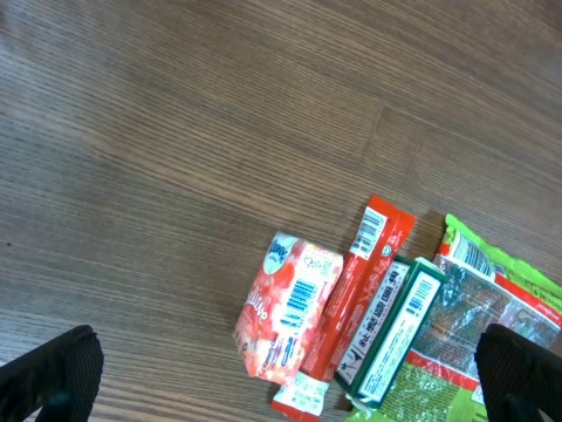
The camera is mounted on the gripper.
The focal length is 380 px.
(1) Gripper's trailing side when heading for the red stick packet located at (388, 223), camera view: left or right?
(A) left
(B) right
Solution: A
(2) If the camera pans left, will the red stick packet located at (388, 223) drift toward the middle of the frame?
(A) yes
(B) no
Solution: B
